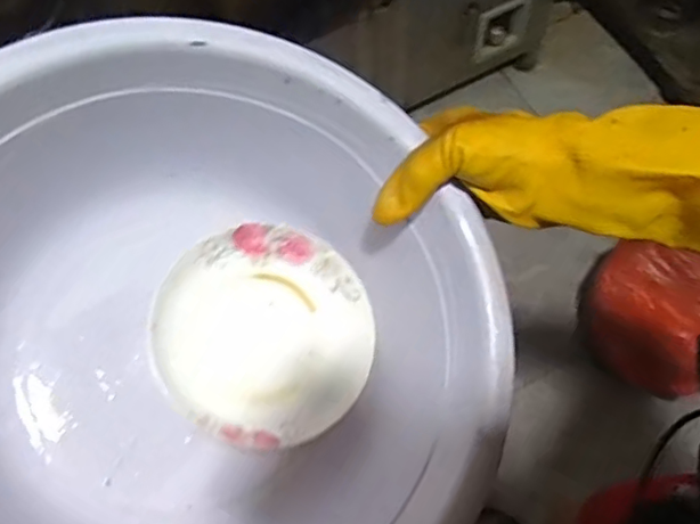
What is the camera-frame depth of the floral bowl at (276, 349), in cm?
53.4
